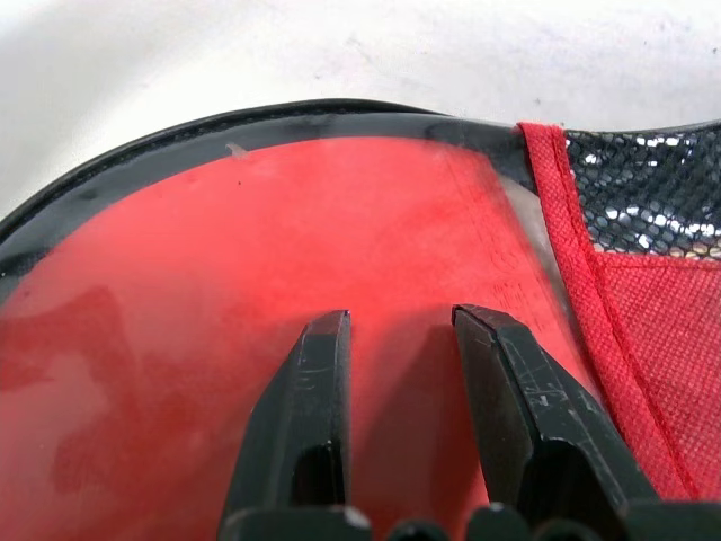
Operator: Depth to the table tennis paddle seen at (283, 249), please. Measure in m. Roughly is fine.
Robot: 0.12
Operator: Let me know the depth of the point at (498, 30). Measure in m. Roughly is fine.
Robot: 0.17
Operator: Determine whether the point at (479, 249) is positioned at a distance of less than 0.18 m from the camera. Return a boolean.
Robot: True
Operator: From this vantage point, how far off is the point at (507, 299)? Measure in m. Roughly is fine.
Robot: 0.11
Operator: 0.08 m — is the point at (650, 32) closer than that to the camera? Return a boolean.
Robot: False
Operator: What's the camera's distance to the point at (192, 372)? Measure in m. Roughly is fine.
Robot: 0.10
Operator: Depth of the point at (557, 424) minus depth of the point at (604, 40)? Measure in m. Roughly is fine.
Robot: -0.11
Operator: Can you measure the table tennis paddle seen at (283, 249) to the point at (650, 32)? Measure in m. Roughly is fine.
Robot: 0.17
